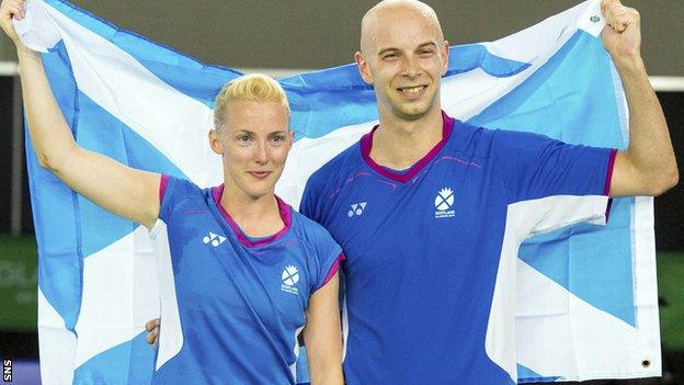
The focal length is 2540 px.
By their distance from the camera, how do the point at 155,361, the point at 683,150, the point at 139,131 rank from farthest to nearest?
1. the point at 683,150
2. the point at 139,131
3. the point at 155,361

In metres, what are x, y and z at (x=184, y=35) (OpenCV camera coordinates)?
(-0.93, -0.92, 14.96)

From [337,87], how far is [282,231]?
1906mm

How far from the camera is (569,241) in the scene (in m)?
8.55

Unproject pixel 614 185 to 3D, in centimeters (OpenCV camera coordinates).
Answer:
(81, -2, 760)

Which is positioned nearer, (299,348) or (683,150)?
(299,348)

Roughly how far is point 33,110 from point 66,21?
1166 mm

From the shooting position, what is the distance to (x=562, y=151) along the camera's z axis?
25.0 ft

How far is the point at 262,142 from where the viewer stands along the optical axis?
7.16 metres

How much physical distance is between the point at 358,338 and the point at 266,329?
1.84 ft

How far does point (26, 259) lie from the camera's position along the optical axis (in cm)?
1427

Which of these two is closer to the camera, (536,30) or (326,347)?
(326,347)

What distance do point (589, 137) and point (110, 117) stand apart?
1641 millimetres

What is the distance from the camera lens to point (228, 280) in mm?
7059

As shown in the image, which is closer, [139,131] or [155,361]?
[155,361]

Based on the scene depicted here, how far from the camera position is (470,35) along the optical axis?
49.3 feet

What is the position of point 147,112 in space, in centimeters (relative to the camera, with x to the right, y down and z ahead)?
(-68, -28, 885)

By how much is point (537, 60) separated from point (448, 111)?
1.21ft

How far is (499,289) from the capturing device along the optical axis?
24.6 ft

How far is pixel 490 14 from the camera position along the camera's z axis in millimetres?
15109

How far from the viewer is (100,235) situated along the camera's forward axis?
28.2ft

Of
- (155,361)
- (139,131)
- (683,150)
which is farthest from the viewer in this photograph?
(683,150)

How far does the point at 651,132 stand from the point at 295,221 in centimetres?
107
